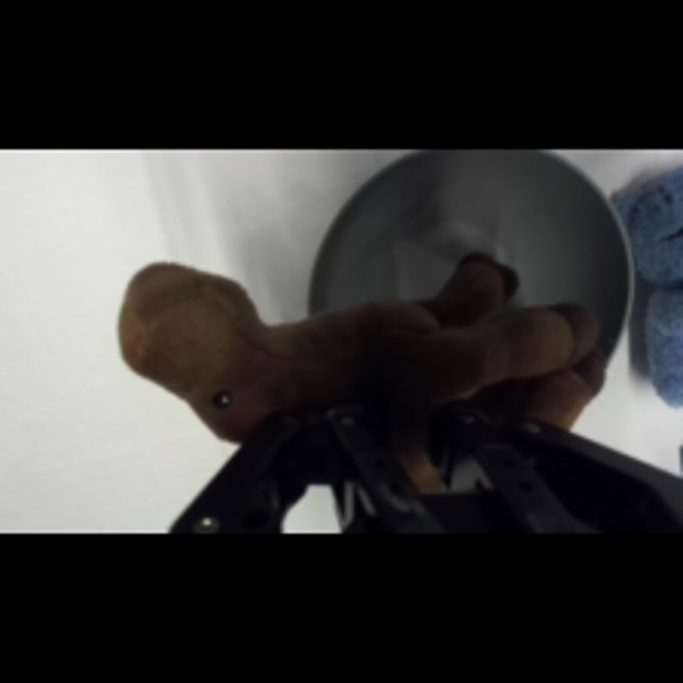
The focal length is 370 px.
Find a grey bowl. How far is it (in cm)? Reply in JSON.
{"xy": [407, 230], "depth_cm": 23.7}
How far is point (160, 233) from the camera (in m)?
0.261
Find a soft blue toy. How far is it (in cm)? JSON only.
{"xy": [650, 214], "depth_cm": 21.0}
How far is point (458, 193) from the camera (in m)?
0.220
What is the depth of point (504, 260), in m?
0.243
